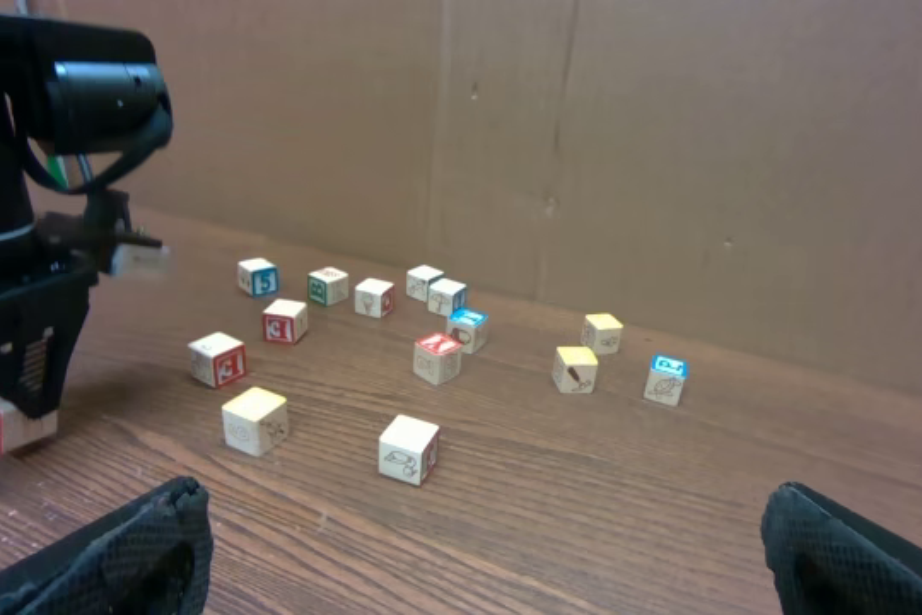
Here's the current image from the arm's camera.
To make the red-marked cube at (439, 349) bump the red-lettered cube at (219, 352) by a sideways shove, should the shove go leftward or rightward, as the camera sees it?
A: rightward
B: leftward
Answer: B
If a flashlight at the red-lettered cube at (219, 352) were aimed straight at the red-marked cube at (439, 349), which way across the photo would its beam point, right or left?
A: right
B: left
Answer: A
